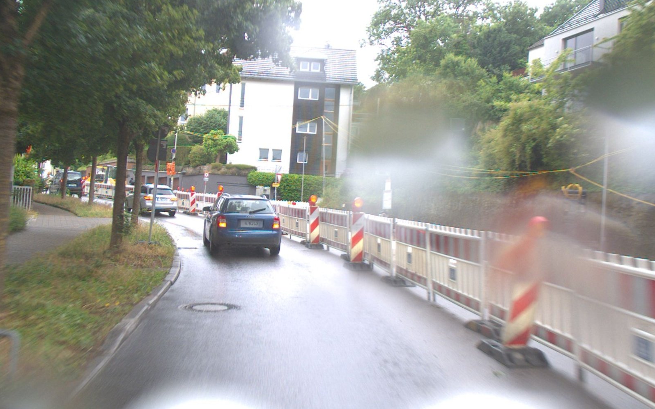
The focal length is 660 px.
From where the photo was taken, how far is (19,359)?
5029 mm

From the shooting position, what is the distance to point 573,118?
838 inches

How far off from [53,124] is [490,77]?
65587 mm

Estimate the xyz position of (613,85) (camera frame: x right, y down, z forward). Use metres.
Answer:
(7.89, -3.11, 18.15)

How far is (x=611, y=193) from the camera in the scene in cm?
1915

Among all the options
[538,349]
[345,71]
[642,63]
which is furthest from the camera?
[345,71]

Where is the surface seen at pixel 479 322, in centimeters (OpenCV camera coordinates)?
(176, 130, 771)

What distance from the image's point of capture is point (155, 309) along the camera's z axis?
8269 millimetres

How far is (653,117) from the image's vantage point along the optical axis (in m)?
16.2

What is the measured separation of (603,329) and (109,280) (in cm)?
677

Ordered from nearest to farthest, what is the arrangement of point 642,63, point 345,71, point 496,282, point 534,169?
point 496,282 < point 642,63 < point 534,169 < point 345,71

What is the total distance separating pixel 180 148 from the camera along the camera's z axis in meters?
58.6

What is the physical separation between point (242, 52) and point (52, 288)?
667 cm

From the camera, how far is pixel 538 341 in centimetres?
639

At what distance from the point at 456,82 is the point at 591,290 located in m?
56.9

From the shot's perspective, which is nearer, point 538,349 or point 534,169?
point 538,349

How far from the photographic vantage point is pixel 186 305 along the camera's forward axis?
8.67m

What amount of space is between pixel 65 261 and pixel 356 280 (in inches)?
194

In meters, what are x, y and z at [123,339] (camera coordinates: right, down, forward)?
(-1.98, 1.24, 6.46)

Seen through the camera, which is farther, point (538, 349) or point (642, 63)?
point (642, 63)

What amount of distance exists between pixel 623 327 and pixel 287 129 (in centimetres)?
5232

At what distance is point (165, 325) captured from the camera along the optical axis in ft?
24.3

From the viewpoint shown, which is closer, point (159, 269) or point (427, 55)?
point (159, 269)
